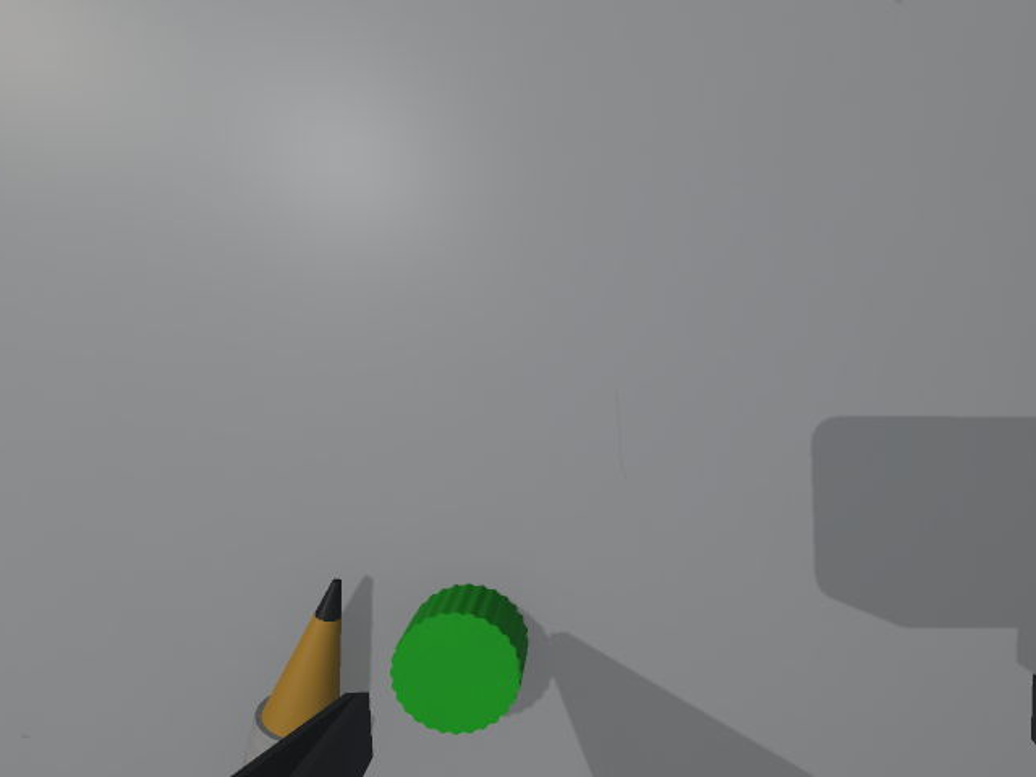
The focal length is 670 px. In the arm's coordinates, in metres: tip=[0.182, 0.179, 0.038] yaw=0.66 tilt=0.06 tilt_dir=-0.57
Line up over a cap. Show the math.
Cap: at (460, 659)
Spot straight below the gripper: (663, 557)
Offset right in the picture ≈ -0.042 m
Offset up in the picture ≈ -0.015 m
Picture right, in the arm's axes = (cos(yaw), sin(yaw)) = (cos(0.66), sin(0.66)) = (0.790, 0.613)
Picture up, in the arm's axes = (-sin(yaw), cos(yaw)) = (-0.613, 0.790)
Move = offset right × picture right + offset up × picture up = -0.042 × (0.790, 0.613) + (-0.015) × (-0.613, 0.790) = (-0.024, -0.038) m
New position = tip + move = (0.182, 0.179) + (-0.024, -0.038) = (0.158, 0.141) m
Distance to move = √((-0.024)² + (-0.038)²) = 0.045 m
Lined up before moving (within 0.02 m)? 0.045 ≥ 0.02, so no
